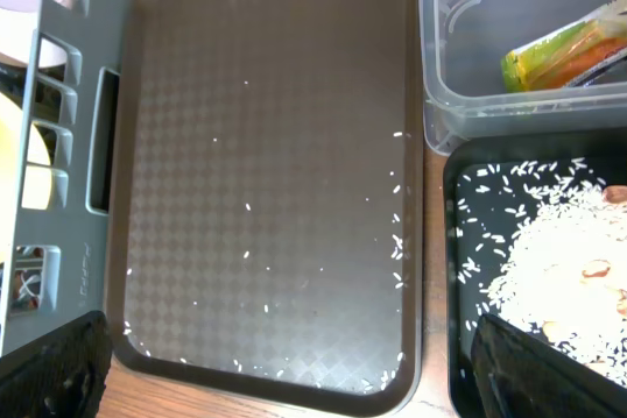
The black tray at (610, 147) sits 0.269 metres from the gripper's fingertips.
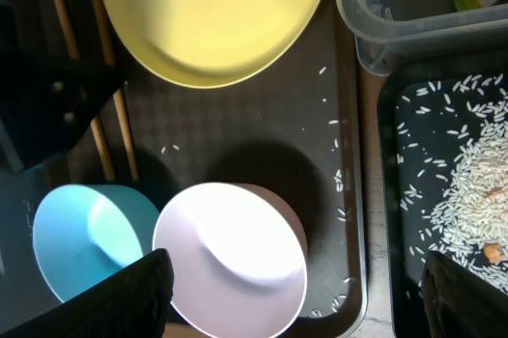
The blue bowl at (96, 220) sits 0.275 metres from the gripper's fingertips.
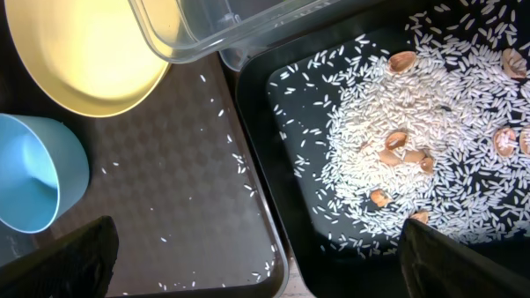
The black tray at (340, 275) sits 0.165 metres from the gripper's fingertips.
